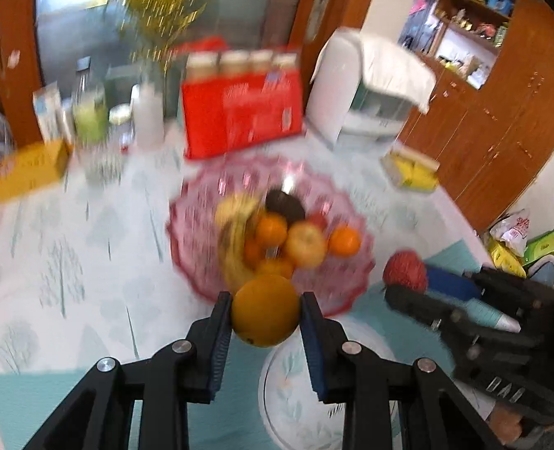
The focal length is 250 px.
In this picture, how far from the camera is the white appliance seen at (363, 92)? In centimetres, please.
Relative to the camera, the white appliance seen at (363, 92) sits at a depth of 46.9 cm.
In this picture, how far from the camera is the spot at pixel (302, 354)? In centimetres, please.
Relative to the camera, the spot at pixel (302, 354) sits at a depth of 28.8 cm.
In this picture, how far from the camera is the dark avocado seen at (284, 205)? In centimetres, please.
Relative to the camera, the dark avocado seen at (284, 205) sits at a depth of 33.9 cm.
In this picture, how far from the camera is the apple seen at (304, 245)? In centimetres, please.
Relative to the camera, the apple seen at (304, 245) sits at a depth of 31.9 cm.
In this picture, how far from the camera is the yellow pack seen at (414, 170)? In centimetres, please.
Relative to the camera, the yellow pack seen at (414, 170) sits at a depth of 53.7 cm.
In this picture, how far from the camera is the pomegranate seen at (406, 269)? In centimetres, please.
Relative to the camera, the pomegranate seen at (406, 269) sits at a depth of 14.1 cm.
